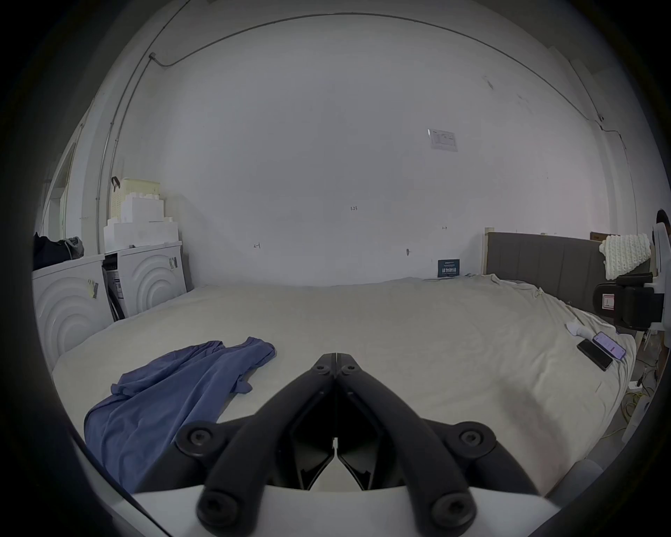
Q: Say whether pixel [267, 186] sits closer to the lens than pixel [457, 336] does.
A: Nope
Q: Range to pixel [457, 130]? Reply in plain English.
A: 1041 mm.
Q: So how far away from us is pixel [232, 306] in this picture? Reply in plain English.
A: Pixel [232, 306] sits about 825 mm away.
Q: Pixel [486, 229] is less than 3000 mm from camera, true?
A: Yep
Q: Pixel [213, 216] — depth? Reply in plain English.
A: Close to 1216 mm.
